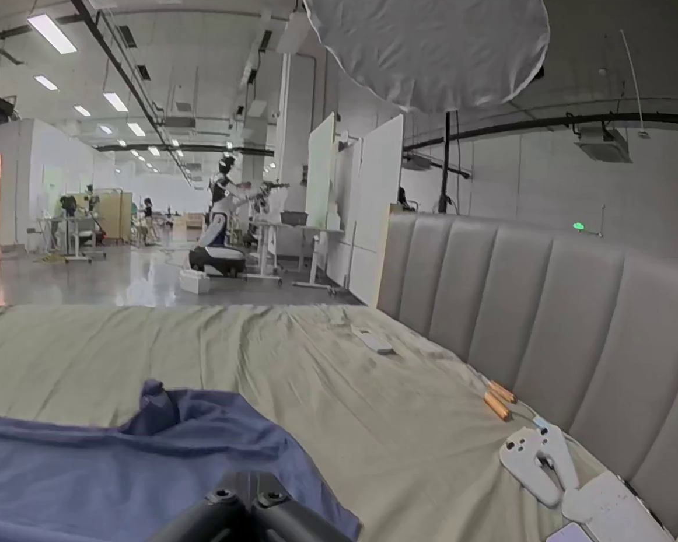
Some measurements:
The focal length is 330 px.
delta depth the surface at (82, 95) vs the surface at (515, 314), in metres? Answer in JSON.
Answer:
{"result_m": 4.58}
delta depth the surface at (125, 202) vs the surface at (333, 286), in metres? Answer in JSON.
Answer:
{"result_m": 1.64}
delta depth the surface at (90, 300) vs the surface at (23, 432), in metres? Answer in JSON.
Answer:
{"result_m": 2.27}
What distance is the surface at (469, 168) from the camera at, in metres? Answer in JSON.
Answer:
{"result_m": 8.15}
